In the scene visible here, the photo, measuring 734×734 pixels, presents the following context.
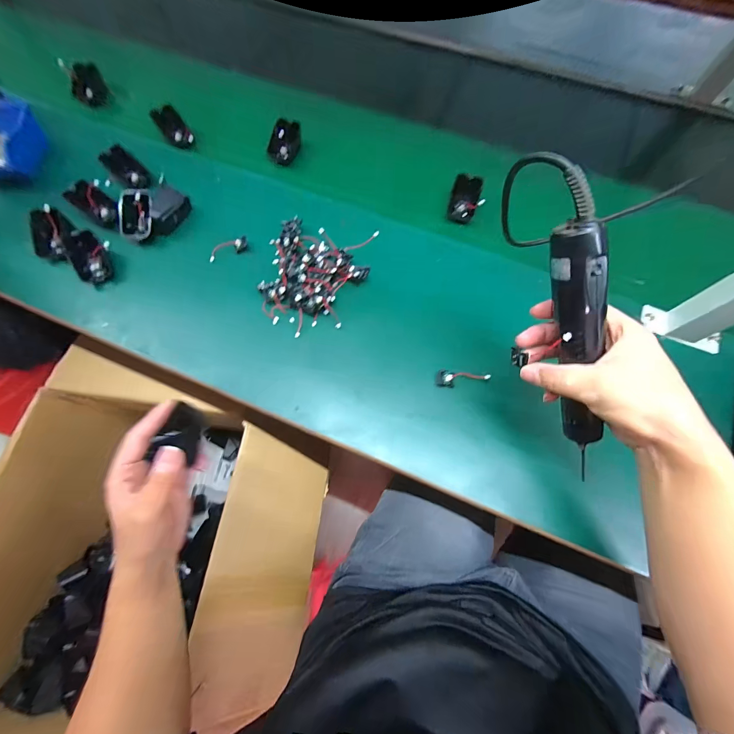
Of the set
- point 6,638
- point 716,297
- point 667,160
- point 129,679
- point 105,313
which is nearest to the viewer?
point 129,679

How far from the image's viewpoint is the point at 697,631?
25.3cm

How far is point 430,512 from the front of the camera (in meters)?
0.47

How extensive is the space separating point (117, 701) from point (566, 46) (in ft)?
4.13

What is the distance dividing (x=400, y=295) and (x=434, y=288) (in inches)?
2.48

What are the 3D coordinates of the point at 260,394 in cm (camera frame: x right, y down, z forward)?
(-13.7, 3.5, 41.9)

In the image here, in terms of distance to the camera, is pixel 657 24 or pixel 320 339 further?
pixel 657 24

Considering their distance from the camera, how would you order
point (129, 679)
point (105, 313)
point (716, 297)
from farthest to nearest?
point (105, 313) > point (716, 297) > point (129, 679)

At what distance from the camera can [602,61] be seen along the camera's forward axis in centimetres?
67.9

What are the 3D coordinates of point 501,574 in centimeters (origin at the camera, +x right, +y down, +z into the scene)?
(18.6, 28.6, 44.8)

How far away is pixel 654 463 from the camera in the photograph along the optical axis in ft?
0.86

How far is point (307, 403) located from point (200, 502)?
0.51 meters

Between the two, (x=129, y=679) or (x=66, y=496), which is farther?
(x=66, y=496)

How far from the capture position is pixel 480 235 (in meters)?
0.55

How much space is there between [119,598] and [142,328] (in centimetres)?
31.7

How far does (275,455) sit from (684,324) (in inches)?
23.90

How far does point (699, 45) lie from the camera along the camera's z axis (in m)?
0.63

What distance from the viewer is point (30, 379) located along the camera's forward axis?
2.268 ft

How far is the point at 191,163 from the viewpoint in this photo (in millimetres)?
510

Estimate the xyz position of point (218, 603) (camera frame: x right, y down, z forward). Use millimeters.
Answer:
(-205, 325, 448)

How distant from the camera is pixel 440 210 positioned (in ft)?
1.81

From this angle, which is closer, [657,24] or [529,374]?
[529,374]

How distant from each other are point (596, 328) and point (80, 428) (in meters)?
0.78
